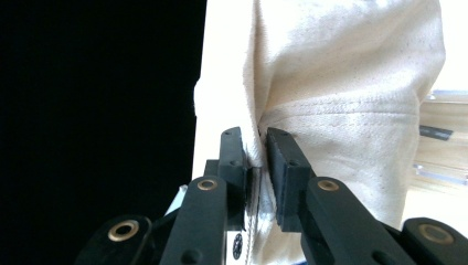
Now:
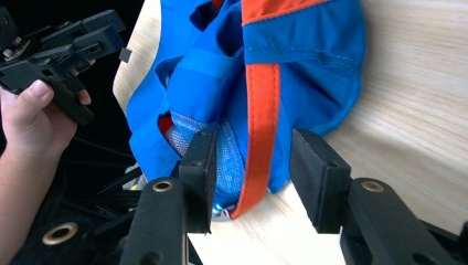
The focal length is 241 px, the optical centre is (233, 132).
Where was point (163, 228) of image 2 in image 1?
on the gripper
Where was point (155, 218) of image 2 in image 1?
on the gripper
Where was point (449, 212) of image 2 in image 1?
out of view
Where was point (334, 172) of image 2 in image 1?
on the gripper
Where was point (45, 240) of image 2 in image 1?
on the gripper
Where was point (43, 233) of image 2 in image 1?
on the gripper
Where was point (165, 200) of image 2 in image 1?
on the gripper
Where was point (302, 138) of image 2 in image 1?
on the gripper
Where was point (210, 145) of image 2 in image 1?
on the gripper
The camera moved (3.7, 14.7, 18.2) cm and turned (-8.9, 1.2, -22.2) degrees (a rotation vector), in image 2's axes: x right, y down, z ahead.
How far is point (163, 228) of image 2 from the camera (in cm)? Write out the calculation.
Match in image 1: it moves with the camera, so can't triangulate
Depth ≈ 5.3 cm
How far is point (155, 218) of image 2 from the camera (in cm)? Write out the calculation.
Match in image 1: it moves with the camera, so can't triangulate
Depth ≈ 5.6 cm
